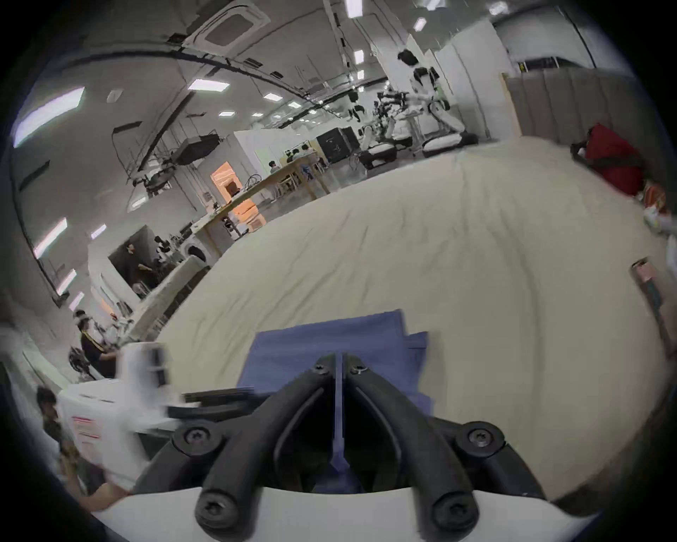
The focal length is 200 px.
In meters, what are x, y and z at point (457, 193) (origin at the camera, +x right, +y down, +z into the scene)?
(0.305, -0.201, 0.431)

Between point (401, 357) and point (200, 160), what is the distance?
8.872 meters

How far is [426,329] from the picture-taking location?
21.5cm

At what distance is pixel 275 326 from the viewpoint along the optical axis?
13.76 inches

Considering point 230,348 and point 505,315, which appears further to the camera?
point 230,348

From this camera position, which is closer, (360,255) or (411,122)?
(360,255)

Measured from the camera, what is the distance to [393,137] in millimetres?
3744

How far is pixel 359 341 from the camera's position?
0.751 ft

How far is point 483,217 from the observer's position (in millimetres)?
313

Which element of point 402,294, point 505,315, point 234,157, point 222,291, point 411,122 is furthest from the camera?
point 234,157

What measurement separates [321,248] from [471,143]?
2.299m

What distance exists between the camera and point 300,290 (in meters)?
0.407

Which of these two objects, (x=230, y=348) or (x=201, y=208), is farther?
(x=201, y=208)

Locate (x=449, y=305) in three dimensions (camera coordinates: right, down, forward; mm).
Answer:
(138, 43, 222)

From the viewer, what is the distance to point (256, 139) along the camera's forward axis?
6.109 metres

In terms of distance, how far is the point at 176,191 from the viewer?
18.410 ft

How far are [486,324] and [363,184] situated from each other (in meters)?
0.860

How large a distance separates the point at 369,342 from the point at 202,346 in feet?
1.505

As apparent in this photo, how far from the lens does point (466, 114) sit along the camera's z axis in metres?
2.186

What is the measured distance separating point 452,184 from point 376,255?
0.352 m

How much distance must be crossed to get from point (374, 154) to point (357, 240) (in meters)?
3.346

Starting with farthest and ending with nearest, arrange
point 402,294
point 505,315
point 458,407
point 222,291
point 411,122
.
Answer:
point 411,122 → point 222,291 → point 402,294 → point 505,315 → point 458,407

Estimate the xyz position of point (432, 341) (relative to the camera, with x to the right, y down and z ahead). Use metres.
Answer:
(0.105, 0.079, 0.199)
